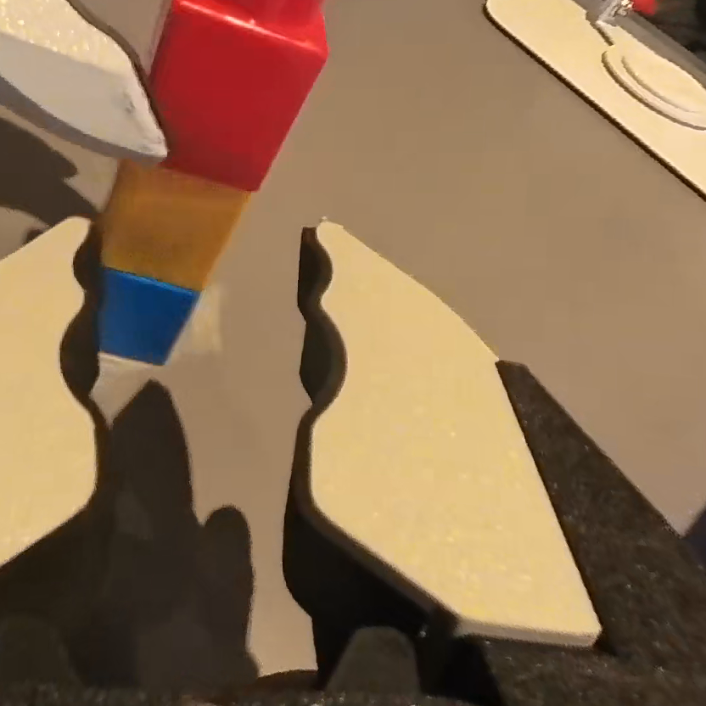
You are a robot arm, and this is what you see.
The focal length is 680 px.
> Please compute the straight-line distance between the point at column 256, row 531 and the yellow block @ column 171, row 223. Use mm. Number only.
89
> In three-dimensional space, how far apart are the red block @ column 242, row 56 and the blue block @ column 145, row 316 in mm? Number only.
83
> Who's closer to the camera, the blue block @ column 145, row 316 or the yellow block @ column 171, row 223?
yellow block
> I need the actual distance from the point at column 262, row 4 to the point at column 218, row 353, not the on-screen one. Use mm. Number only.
121
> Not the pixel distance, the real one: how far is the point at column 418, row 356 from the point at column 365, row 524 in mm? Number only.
29
